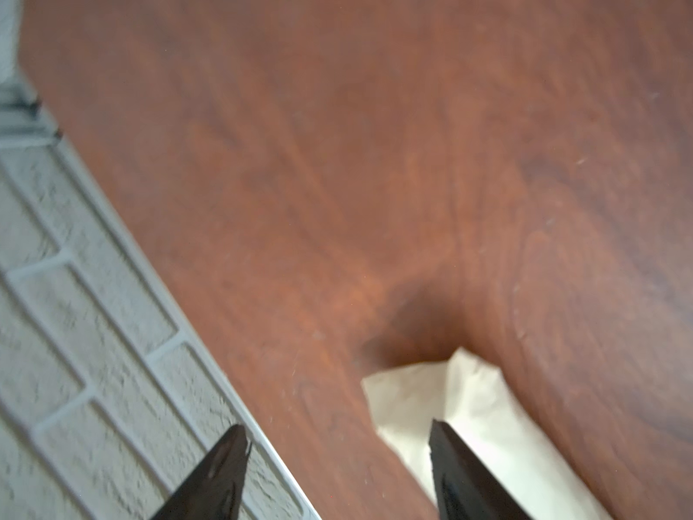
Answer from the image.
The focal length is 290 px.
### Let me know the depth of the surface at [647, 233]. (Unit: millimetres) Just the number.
101

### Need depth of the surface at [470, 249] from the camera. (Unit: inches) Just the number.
5.1

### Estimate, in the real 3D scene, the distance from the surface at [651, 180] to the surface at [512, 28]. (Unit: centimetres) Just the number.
6.4

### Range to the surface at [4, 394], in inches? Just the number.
8.8

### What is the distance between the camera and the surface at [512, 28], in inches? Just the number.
3.8

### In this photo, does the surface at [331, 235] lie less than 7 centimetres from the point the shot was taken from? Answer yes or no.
No

